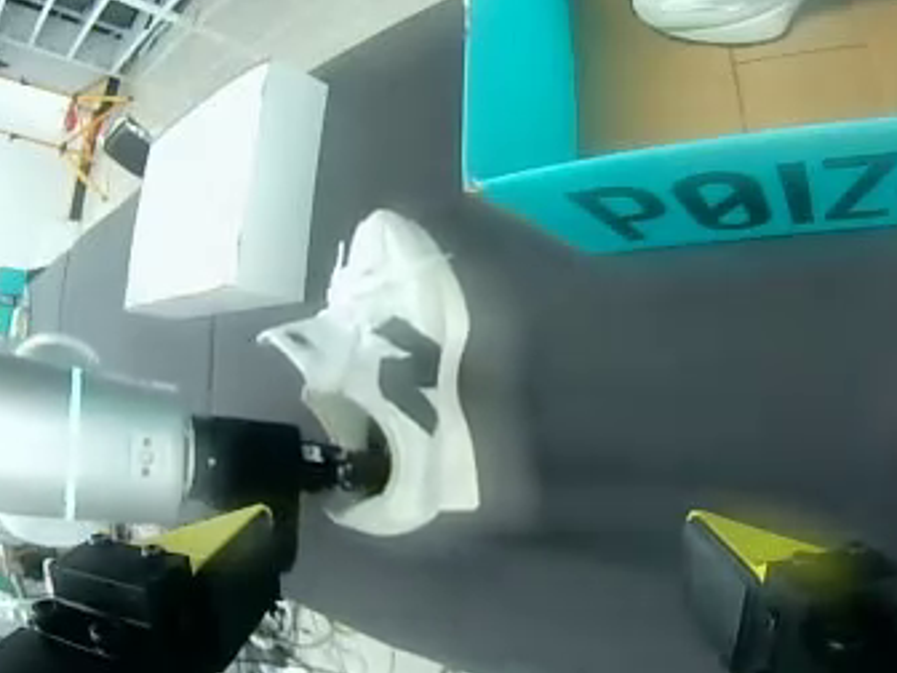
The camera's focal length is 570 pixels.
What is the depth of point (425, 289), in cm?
47.6
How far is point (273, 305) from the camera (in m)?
0.675
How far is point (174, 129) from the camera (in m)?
0.753
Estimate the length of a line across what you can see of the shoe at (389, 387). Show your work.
Real size ≈ 24.0 cm
Opposite edges: (339, 261), (440, 511)
Size in the image = √((440 - 339)² + (511 - 261)²) = 270 px
